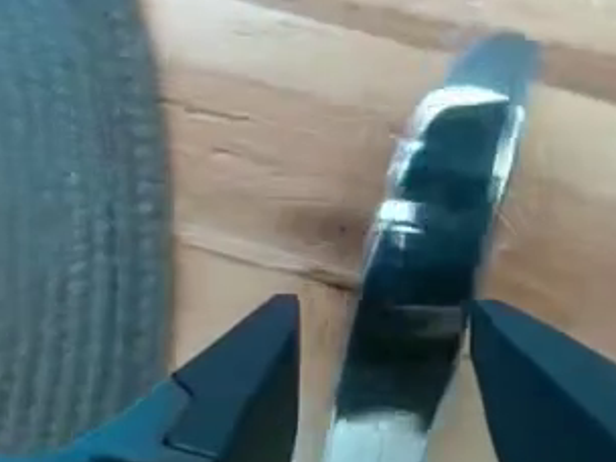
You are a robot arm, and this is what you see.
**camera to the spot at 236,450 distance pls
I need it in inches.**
Approximately 2.4 inches.

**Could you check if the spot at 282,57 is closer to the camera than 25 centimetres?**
Yep.

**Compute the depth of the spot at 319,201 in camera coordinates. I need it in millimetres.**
Depth: 121 millimetres.

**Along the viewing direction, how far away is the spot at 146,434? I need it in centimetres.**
Depth: 6.2 centimetres.

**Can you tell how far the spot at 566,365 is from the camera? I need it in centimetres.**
Roughly 7.8 centimetres from the viewpoint.

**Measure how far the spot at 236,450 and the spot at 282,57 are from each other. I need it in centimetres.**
Estimated: 7.9 centimetres.

